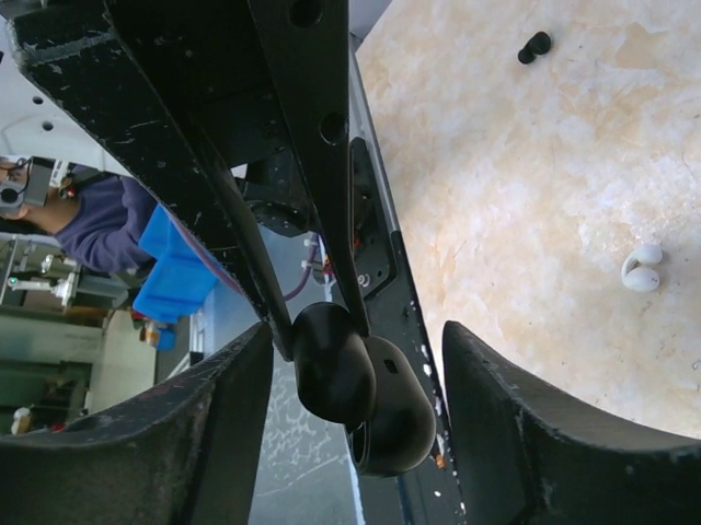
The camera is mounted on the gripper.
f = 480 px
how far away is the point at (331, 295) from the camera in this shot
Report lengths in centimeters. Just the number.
54.8
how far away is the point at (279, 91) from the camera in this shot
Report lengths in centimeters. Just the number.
11.6
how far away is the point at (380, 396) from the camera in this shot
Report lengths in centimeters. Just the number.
14.5
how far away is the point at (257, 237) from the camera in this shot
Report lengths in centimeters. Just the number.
16.3
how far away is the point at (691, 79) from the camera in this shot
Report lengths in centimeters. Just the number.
26.9
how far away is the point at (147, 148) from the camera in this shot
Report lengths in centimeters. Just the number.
11.8
